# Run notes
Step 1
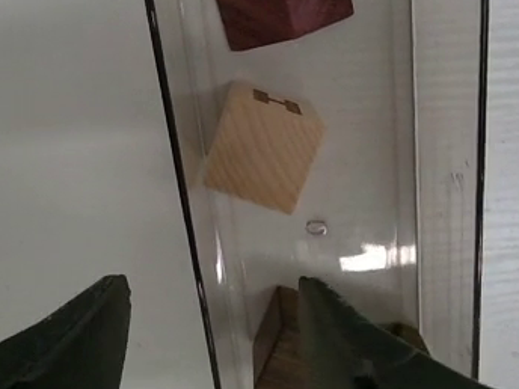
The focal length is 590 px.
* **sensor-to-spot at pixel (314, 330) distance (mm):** 113
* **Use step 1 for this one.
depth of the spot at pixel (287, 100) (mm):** 201
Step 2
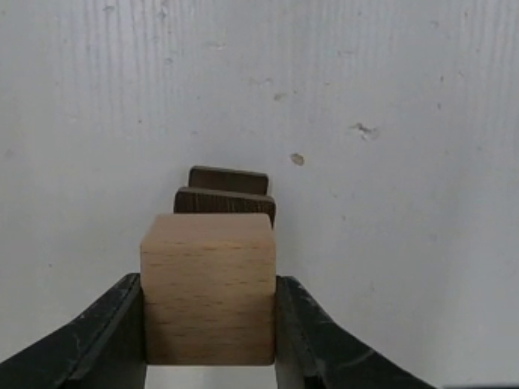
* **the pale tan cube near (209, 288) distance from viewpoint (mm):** 133
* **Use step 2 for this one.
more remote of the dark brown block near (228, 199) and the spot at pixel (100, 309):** dark brown block near (228, 199)
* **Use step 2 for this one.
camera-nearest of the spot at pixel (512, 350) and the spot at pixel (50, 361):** spot at pixel (50, 361)
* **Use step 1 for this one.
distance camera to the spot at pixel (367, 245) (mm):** 221
